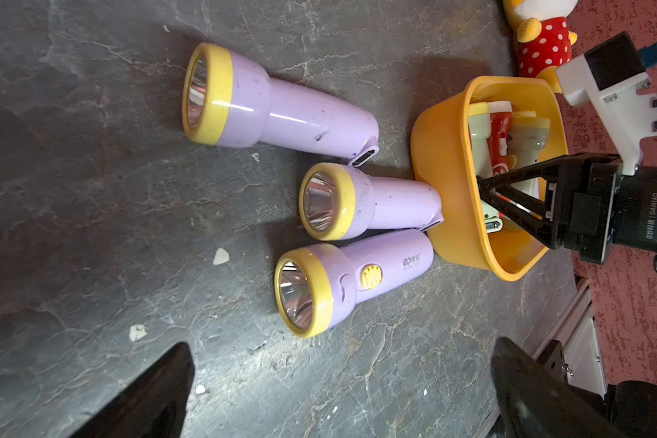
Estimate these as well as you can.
Input: What move in the gripper's own frame would carry the fingertips to the lilac flashlight seen at (243, 107) in m? No need to be exact.
Output: left by 0.05, up by 0.05 and forward by 0.08
